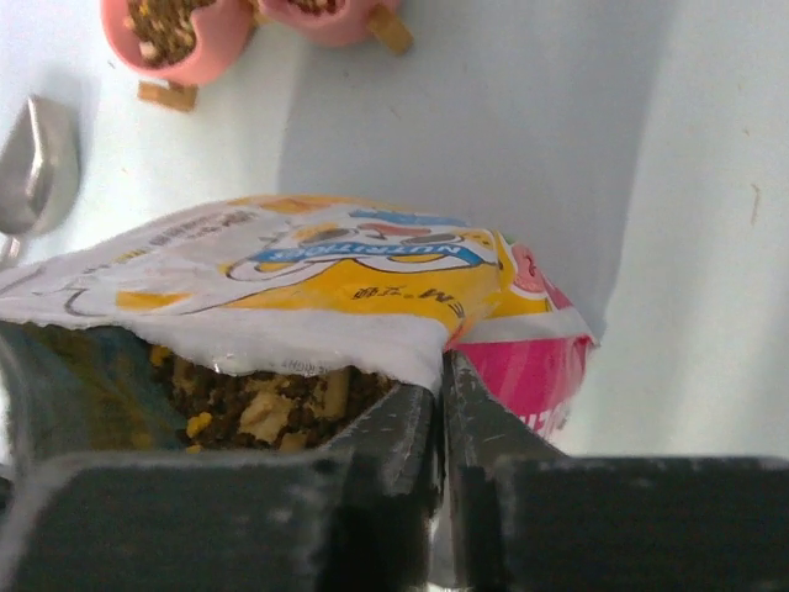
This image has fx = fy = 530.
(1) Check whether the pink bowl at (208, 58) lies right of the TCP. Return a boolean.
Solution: false
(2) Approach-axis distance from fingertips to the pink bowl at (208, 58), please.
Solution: 35.4 cm
